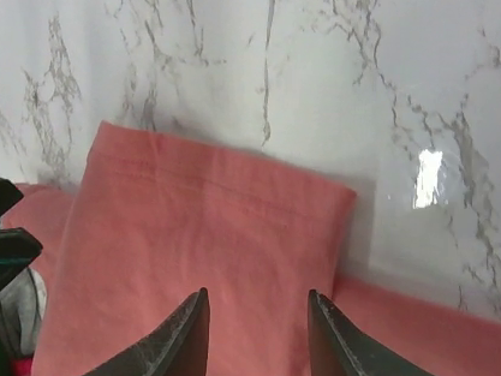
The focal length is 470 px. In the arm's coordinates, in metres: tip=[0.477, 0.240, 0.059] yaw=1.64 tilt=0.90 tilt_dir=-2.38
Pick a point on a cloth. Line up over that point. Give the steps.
Cloth: at (173, 216)
Going straight down, the gripper lands at: (305, 283)
Gap right in the image: about -0.071 m
Gap up in the image: about 0.017 m
Image right, in the arm's axes = (cos(yaw), sin(yaw)) = (cos(1.64), sin(1.64)) = (-0.069, 0.998)
Image up, in the arm's axes = (-sin(yaw), cos(yaw)) = (-0.998, -0.069)
Move = gap right * image right + gap up * image up = -0.071 * (-0.069, 0.998) + 0.017 * (-0.998, -0.069) = (-0.012, -0.072) m
New position = tip + move = (0.477, 0.240) + (-0.012, -0.072) = (0.465, 0.168) m
Distance to move = sqrt((-0.012)^2 + (-0.072)^2) = 0.073 m
Lined up already (within 0.02 m)? 0.073 >= 0.02, so no
